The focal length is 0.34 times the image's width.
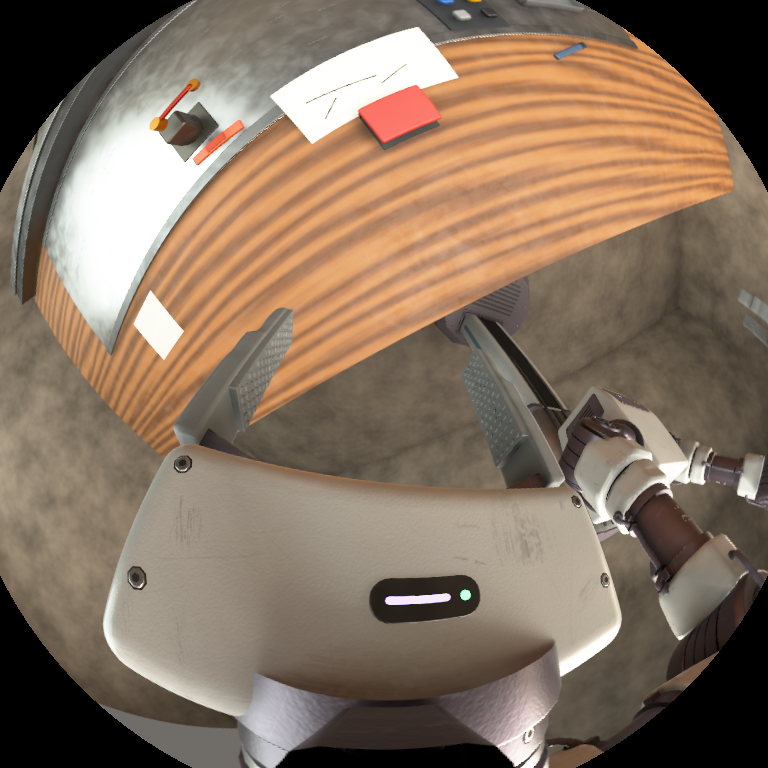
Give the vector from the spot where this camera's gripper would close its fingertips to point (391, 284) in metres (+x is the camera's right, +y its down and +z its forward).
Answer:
(0.015, -0.181, 0.358)

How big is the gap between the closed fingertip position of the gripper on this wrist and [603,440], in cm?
33.1

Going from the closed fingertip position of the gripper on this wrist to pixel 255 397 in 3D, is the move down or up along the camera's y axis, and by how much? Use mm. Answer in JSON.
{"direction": "down", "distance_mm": 28}

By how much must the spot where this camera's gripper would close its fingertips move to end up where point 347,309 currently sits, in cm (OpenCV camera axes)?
(-7.8, -13.7, 39.0)

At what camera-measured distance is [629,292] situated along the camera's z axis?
123.1 centimetres

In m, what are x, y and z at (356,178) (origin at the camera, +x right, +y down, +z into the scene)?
(-0.051, -0.377, 0.369)

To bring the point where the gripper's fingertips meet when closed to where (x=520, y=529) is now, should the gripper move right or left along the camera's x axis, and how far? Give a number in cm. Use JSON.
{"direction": "right", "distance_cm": 2.9}

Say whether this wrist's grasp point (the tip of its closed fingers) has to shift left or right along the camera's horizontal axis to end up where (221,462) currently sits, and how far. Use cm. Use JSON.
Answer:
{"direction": "left", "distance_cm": 3.2}

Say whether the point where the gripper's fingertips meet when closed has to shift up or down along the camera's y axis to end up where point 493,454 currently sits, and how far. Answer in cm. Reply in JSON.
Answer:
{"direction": "down", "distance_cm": 5.5}

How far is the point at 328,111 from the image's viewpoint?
27.1cm

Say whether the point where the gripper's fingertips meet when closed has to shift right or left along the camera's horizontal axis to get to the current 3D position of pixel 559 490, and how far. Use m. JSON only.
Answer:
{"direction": "right", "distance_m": 0.048}

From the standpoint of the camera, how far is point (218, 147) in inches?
11.05

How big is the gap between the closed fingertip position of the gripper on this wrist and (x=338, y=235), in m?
0.404

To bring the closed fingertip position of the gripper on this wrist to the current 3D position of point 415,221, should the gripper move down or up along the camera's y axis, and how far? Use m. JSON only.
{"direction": "up", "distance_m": 0.287}

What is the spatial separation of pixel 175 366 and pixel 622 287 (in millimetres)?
2534

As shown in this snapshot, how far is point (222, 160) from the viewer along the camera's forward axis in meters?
0.301

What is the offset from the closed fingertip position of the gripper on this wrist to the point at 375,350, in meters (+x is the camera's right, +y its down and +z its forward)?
(-0.020, -0.055, 0.453)

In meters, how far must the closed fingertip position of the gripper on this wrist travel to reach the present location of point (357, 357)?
0.470

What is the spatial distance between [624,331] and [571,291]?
78.3 cm

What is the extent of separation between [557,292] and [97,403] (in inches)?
125.39
